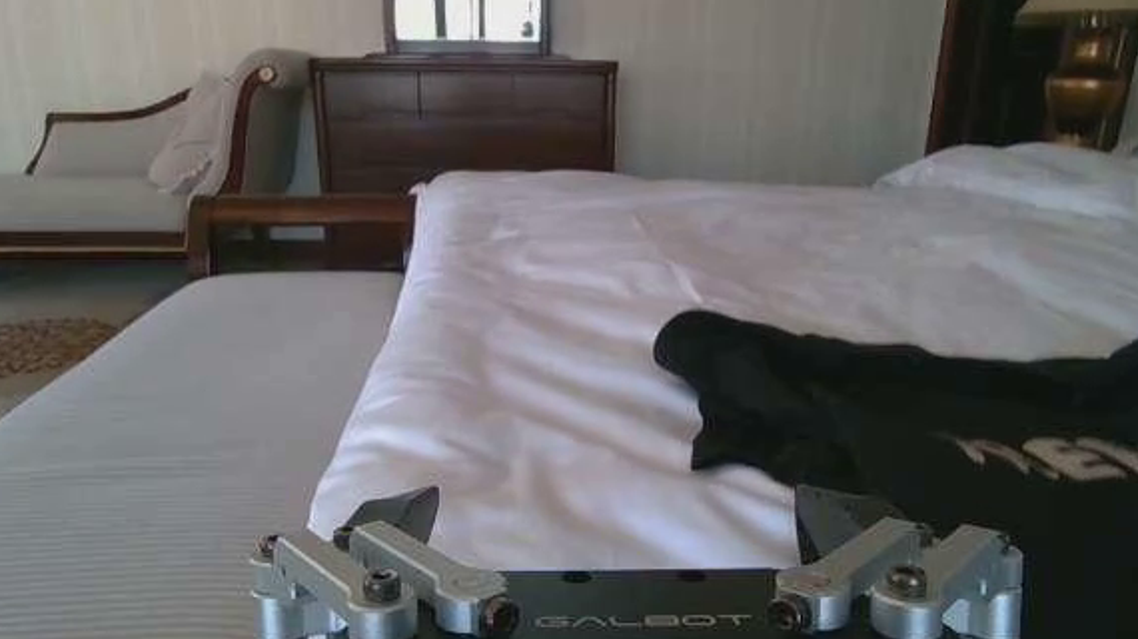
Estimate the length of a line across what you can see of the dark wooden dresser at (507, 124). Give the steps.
Physical span ≈ 113.5 cm
Opposite edges: (316, 124), (613, 124)
Apparent span = 613 - 316 = 297 px
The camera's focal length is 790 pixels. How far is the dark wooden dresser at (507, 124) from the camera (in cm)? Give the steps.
Distance = focal length · physical span / apparent span = 790 · 113.5 / 297 = 301.9 cm
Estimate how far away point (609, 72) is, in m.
3.020
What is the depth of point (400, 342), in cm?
70.0
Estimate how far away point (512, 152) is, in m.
3.072
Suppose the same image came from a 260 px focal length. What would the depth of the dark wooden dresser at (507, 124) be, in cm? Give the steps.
Distance = focal length · physical span / apparent span = 260 · 113.5 / 297 = 99.4 cm
